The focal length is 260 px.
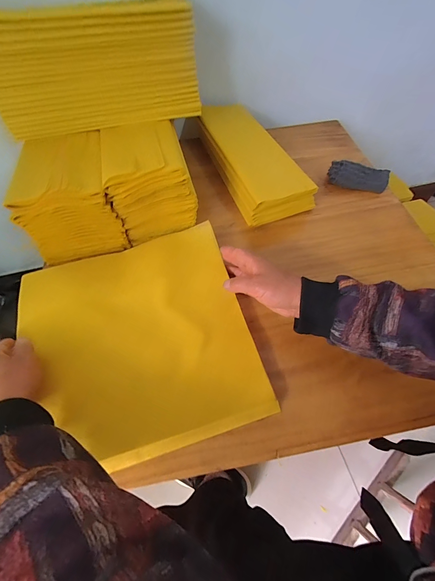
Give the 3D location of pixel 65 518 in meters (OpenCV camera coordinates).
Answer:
(-0.105, 0.157, 0.182)

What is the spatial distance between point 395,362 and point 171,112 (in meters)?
0.507

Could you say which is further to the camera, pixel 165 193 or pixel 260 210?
pixel 260 210

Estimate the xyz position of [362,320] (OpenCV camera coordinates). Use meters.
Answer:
(0.157, 0.032, 0.288)

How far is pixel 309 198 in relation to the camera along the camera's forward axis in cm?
48.4

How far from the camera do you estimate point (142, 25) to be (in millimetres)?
382

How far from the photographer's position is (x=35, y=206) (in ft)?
1.190

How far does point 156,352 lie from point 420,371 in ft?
1.024

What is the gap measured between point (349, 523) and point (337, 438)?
0.492m

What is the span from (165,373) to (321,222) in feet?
1.244

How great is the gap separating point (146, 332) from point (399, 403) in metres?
0.342

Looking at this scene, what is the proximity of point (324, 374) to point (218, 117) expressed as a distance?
50.8cm

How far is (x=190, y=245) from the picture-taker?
0.430 metres

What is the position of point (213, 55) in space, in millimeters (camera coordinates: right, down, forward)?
(-9, -515, 580)

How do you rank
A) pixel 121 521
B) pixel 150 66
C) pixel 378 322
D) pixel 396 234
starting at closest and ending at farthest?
pixel 121 521 < pixel 378 322 < pixel 150 66 < pixel 396 234

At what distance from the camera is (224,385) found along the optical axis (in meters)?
0.334

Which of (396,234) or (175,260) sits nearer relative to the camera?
(175,260)

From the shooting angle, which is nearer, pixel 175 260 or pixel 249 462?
pixel 249 462

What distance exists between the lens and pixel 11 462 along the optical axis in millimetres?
199

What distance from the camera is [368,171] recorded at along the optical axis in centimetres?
51.5

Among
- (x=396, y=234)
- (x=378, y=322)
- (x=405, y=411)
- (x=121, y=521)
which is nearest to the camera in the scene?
(x=121, y=521)

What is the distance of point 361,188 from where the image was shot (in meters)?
0.520

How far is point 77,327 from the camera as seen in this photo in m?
0.366
